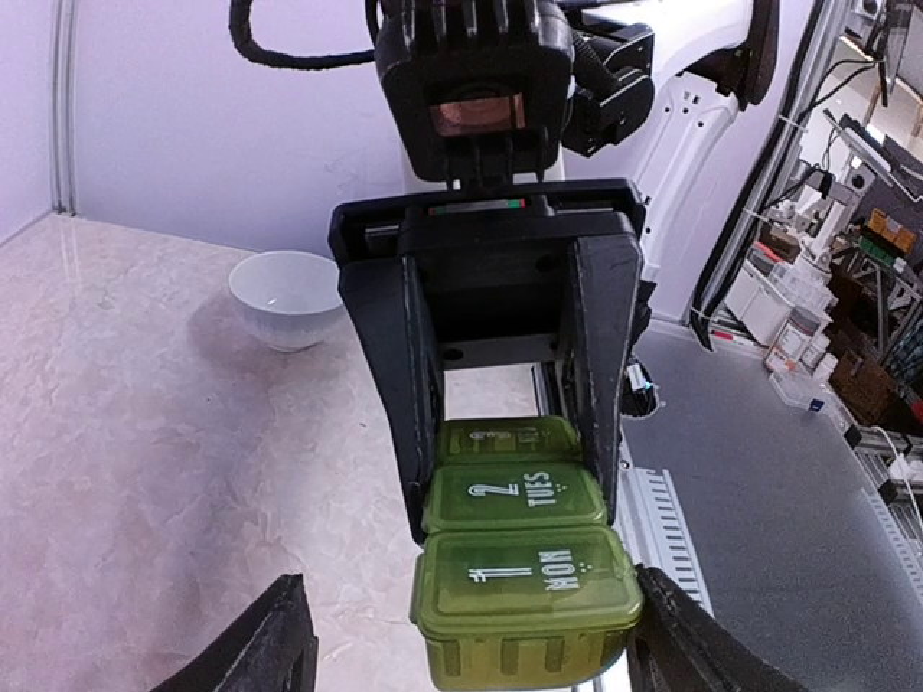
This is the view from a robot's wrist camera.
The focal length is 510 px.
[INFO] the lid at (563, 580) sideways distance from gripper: Right by 1.7 cm
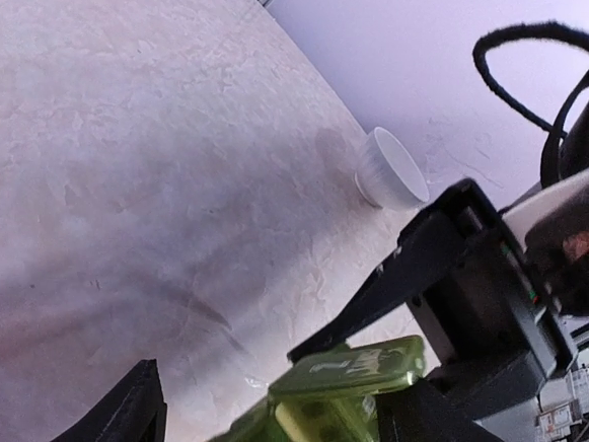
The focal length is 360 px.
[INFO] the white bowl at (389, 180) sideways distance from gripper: Right by 14.8 cm
